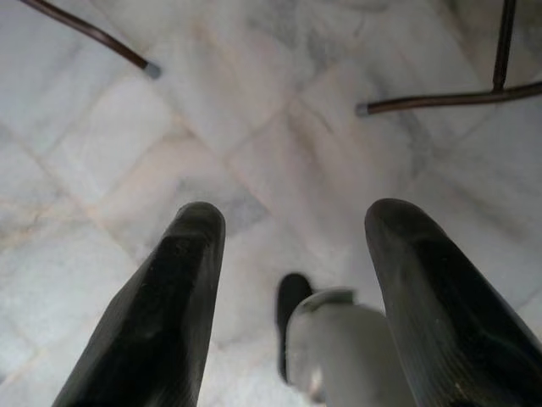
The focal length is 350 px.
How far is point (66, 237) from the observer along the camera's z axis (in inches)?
25.17

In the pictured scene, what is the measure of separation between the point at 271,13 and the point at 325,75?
16.8cm

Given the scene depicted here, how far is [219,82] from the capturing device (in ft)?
2.202

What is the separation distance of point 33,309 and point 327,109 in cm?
66.2

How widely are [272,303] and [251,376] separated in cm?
13.6

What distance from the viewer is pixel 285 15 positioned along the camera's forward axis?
0.690 metres

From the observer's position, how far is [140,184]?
65.0cm

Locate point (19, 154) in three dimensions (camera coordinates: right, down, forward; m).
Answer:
(-0.483, -0.096, 0.651)

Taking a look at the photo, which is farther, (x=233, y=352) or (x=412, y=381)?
(x=233, y=352)

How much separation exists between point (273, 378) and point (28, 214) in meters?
0.547

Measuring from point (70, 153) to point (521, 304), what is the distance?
903mm

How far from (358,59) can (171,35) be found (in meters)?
0.376

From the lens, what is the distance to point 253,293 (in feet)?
2.081

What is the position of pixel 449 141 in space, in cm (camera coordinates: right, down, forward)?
(34.9, -12.7, 67.8)

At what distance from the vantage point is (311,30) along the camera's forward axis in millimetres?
690

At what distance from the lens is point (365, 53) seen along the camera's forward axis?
2.266 ft

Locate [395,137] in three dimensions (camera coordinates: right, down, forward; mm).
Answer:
(241, -132, 673)

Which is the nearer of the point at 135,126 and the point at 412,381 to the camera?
the point at 412,381

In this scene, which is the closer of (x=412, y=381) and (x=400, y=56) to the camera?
(x=412, y=381)

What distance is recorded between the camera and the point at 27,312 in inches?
24.56

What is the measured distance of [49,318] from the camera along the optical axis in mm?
624
